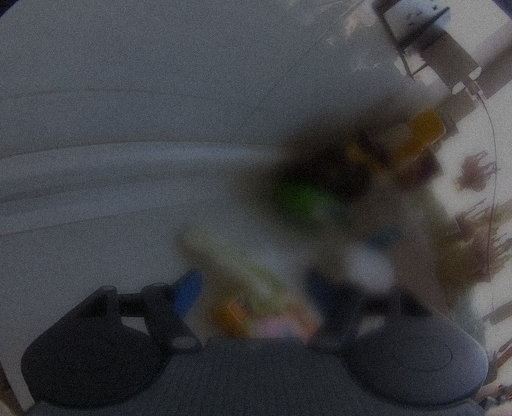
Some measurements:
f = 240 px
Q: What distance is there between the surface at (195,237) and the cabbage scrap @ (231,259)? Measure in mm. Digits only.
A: 41
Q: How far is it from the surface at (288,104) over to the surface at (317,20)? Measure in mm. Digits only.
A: 96
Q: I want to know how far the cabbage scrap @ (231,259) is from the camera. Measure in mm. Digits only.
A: 210
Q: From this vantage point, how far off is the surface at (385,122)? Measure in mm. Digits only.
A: 345
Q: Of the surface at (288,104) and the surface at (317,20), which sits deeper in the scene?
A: surface at (288,104)
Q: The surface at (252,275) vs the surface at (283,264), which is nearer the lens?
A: surface at (252,275)
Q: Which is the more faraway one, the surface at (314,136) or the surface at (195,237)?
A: surface at (314,136)
